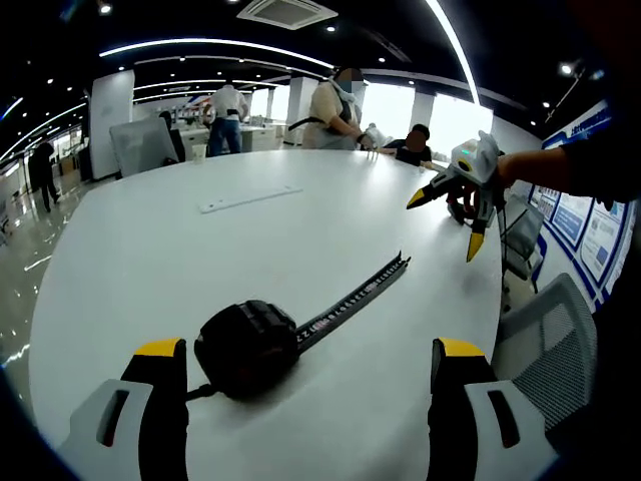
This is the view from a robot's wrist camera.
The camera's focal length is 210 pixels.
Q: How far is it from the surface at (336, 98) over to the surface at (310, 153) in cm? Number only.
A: 61.5
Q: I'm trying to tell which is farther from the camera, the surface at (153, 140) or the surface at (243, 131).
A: surface at (243, 131)
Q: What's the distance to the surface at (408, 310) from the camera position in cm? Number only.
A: 27.3
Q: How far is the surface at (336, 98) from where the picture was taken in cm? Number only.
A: 134.2
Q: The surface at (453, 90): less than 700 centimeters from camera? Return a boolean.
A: true
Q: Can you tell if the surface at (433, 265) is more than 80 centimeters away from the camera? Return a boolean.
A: false
